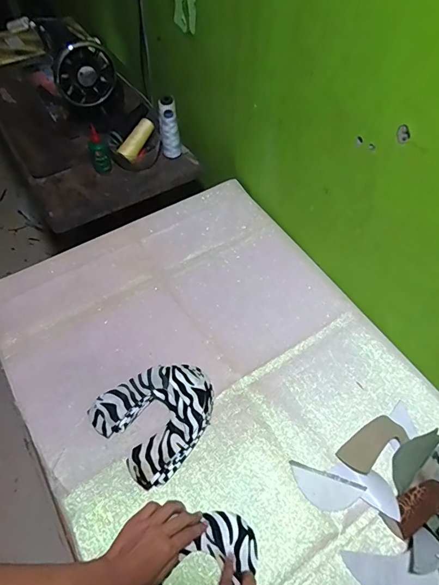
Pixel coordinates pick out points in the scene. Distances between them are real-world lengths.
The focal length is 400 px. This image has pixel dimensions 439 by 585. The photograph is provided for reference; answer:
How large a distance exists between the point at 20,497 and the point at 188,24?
56.50 inches

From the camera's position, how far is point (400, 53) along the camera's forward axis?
0.480 meters

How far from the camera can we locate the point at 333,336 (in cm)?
73.2

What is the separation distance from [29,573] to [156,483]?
219 millimetres

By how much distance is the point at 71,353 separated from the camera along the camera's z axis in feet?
2.372

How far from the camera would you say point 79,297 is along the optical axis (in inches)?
31.16

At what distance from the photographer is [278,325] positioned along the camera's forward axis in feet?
2.449

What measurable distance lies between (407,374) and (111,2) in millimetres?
1333

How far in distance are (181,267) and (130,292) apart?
0.114 m

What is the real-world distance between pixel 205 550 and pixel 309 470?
18.7cm

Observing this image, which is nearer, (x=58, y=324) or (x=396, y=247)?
(x=396, y=247)

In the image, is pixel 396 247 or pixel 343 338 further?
pixel 343 338

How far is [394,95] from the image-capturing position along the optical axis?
1.662 feet

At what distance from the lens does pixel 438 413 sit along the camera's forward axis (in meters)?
0.649

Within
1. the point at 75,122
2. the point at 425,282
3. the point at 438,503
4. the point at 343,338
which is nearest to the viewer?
the point at 438,503

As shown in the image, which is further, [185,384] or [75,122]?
[75,122]

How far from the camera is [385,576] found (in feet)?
1.732

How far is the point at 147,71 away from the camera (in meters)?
1.117

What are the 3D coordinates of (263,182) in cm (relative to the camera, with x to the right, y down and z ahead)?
(9.8, -24.5, 88.7)

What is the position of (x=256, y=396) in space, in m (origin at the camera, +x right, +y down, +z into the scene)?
(0.062, 0.175, 0.670)

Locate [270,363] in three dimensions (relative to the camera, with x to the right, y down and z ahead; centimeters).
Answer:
(9.1, 12.5, 70.3)

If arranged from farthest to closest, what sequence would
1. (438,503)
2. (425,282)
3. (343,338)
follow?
1. (343,338)
2. (425,282)
3. (438,503)

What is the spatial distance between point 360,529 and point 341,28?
69.7 centimetres
